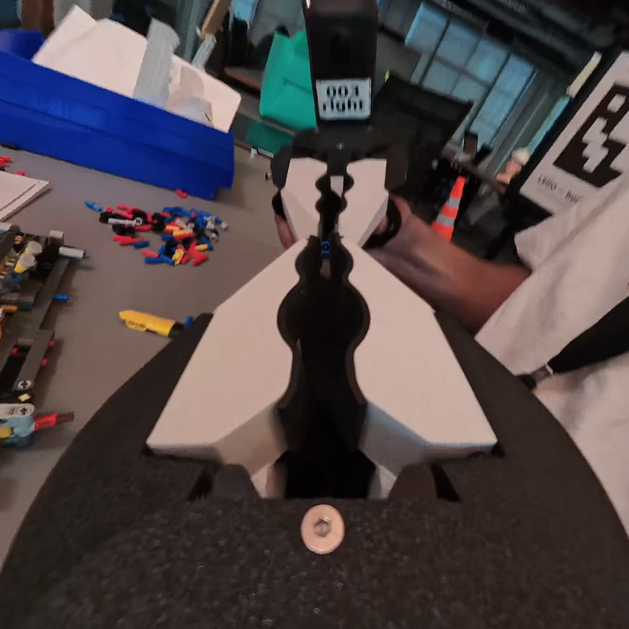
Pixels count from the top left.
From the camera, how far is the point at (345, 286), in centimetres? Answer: 10.6 centimetres
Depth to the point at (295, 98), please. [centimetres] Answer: 117.0 centimetres
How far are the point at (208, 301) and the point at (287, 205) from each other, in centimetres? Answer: 16.9 centimetres
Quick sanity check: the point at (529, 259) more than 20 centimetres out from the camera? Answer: Yes
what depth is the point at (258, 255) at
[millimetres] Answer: 433 millimetres
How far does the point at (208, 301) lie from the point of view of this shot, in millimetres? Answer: 334 millimetres
